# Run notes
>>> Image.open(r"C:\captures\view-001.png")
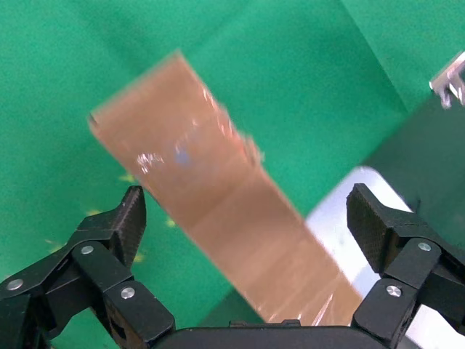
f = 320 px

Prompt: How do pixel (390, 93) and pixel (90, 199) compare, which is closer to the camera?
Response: Pixel (90, 199).

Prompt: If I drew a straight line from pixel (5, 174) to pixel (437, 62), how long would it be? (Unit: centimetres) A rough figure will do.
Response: 59 cm.

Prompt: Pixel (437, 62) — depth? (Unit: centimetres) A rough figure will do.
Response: 47 cm.

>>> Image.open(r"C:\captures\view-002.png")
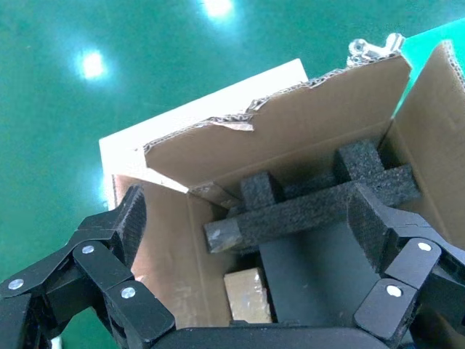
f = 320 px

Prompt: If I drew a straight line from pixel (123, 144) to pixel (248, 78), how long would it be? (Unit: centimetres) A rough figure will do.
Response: 23 cm.

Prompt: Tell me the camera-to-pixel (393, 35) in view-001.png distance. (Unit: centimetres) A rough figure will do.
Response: 44 cm.

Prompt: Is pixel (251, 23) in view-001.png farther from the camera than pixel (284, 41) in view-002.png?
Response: No.

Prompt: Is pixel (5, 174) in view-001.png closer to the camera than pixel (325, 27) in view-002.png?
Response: Yes.

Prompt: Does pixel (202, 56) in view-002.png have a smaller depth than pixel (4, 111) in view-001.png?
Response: No.

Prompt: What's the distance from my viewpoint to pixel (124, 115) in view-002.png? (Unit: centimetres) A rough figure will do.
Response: 54 cm.

